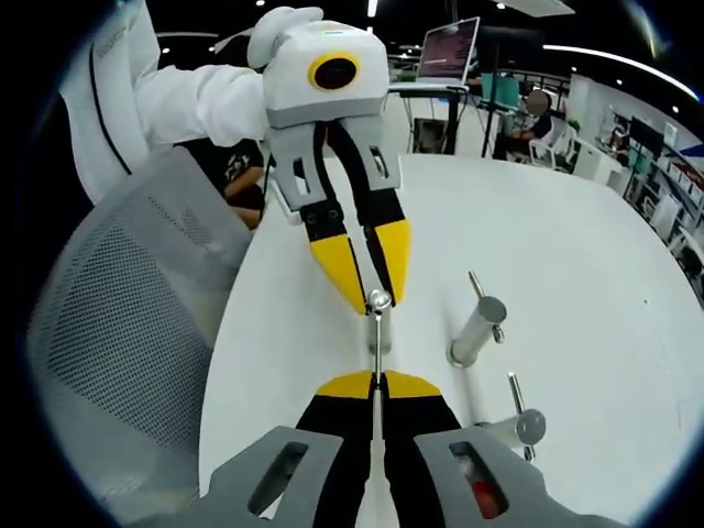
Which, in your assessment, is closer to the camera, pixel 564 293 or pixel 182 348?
pixel 182 348

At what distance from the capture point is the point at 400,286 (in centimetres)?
13.1

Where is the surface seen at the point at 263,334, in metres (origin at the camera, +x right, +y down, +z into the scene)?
(-0.089, 0.057, 0.181)

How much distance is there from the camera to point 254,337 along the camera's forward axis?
18.0 cm

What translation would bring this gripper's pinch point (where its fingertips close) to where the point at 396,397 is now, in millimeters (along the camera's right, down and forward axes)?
(8, -12, -46)

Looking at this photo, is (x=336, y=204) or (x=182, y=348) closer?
(x=336, y=204)

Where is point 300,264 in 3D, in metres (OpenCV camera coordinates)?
(-0.070, -0.004, 0.241)

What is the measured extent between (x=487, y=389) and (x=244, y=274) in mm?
259

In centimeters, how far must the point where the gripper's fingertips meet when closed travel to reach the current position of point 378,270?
6.2

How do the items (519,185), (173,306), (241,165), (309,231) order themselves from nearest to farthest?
(309,231) < (173,306) < (519,185) < (241,165)

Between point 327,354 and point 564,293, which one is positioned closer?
point 327,354

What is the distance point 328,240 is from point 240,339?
0.133 m

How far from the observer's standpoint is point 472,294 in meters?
0.203

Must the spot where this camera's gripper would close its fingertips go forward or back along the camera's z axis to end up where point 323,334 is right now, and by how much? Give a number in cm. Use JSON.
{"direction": "forward", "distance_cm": 5.6}

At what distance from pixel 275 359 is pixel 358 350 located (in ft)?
0.219

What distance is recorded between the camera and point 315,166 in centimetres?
12.5

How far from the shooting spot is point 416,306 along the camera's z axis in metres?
0.198

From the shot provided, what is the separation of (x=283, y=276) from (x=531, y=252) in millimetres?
297

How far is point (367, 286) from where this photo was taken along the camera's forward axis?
0.217m

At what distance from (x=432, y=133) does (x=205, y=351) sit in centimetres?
252.9

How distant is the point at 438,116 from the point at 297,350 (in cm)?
210.7

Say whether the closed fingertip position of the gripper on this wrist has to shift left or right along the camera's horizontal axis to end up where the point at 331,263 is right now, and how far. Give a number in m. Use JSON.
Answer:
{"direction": "left", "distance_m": 0.022}

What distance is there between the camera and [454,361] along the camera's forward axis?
0.513 ft

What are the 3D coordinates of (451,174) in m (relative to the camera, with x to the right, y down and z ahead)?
(0.165, -0.182, 0.403)

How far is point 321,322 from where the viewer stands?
0.624 feet

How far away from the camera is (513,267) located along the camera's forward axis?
0.225 meters

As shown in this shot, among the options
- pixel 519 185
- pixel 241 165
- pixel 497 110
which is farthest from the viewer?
pixel 497 110
